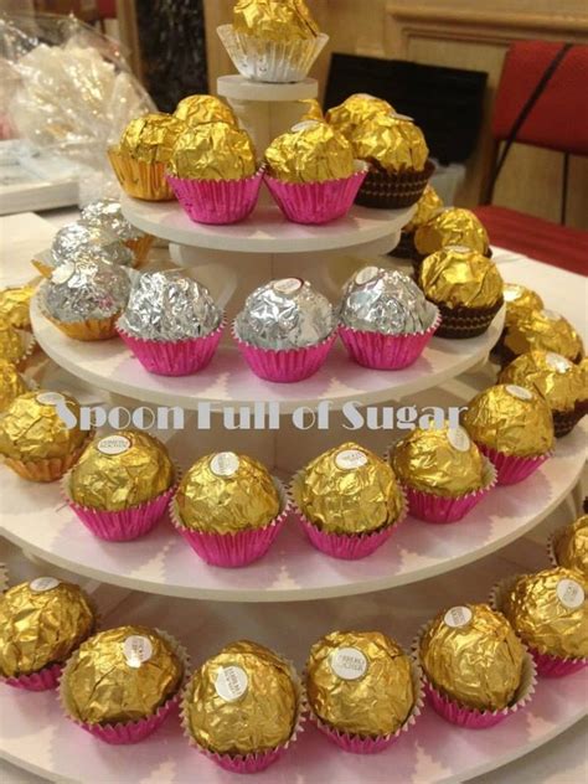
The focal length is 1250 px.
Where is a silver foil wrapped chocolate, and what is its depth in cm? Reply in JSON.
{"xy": [169, 308], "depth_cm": 42.2}
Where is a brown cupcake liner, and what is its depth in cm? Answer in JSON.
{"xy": [393, 187], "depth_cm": 45.9}
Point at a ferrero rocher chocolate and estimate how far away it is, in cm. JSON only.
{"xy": [120, 676], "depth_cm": 40.0}
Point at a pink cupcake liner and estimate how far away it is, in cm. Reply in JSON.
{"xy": [174, 352], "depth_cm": 42.1}
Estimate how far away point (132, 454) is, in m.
0.418
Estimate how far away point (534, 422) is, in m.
0.444
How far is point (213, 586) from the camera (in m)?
0.406
